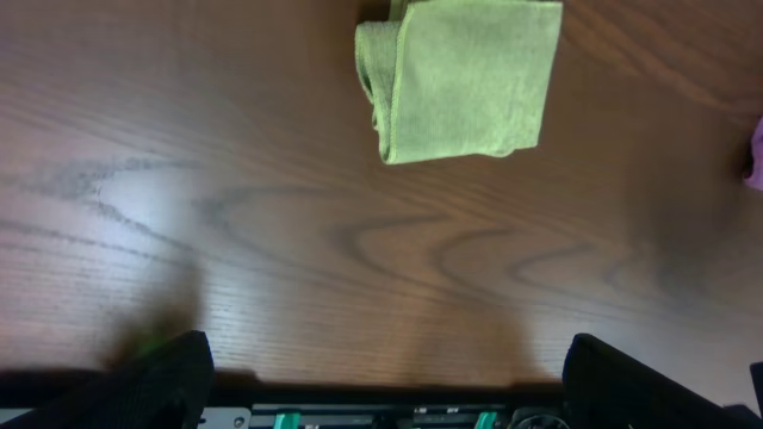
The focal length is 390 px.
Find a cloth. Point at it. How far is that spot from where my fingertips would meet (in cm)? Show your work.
Where the fingertips would meet: pixel (380, 352), depth ≈ 9.5 cm
Cloth: pixel (454, 63), depth ≈ 28.1 cm
Ahead = object depth − fingertip depth = 28.1 − 9.5 = 18.6 cm
Right of the fingertips ≈ 5.2 cm
Down from the fingertips ≈ -14.4 cm
Distance = √(ahead² + right² + down²) = √(18.6² + 5.2² + (-14.4)²) = 24.1 cm
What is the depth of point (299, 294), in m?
0.356
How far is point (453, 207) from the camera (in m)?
0.372
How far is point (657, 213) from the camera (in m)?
0.458
